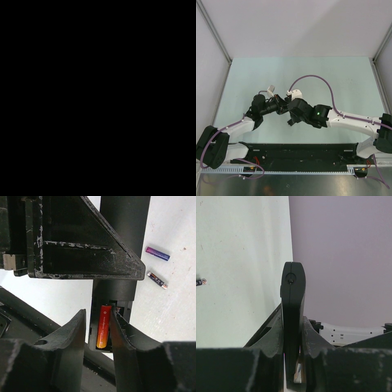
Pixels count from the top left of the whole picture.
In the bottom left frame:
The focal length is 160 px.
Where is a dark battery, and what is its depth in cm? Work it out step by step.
Position in the image: (157, 280)
Endpoints: (147, 272), (167, 288)
Span in the image = sqrt((167 - 147)^2 + (288 - 272)^2) = 26 px
Real span: about 4.4 cm
Depth = focal length * real span / span in the image = 160 * 4.4 / 26 = 27.1 cm
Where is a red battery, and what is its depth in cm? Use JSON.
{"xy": [104, 326], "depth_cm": 14.8}
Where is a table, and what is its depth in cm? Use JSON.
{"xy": [195, 306], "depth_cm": 28.8}
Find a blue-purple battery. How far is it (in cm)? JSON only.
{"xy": [158, 253], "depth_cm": 28.1}
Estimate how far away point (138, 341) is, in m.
0.076
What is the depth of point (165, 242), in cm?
28.7
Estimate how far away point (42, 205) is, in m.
0.100
